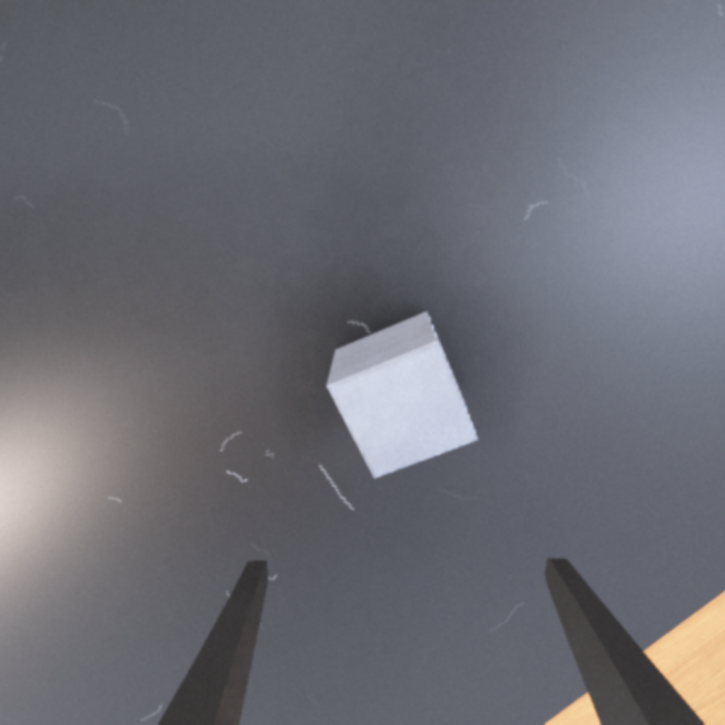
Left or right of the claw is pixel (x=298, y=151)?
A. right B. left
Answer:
B. left
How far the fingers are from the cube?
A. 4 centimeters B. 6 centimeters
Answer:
A. 4 centimeters
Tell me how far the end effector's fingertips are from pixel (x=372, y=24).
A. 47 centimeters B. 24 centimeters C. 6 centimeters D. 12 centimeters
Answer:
D. 12 centimeters
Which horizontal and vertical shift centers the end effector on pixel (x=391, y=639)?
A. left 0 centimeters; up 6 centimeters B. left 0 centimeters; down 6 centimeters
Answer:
B. left 0 centimeters; down 6 centimeters
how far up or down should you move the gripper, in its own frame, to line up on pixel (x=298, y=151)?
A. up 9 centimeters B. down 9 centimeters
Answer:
A. up 9 centimeters
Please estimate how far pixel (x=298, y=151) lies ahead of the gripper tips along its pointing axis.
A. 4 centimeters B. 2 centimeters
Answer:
A. 4 centimeters
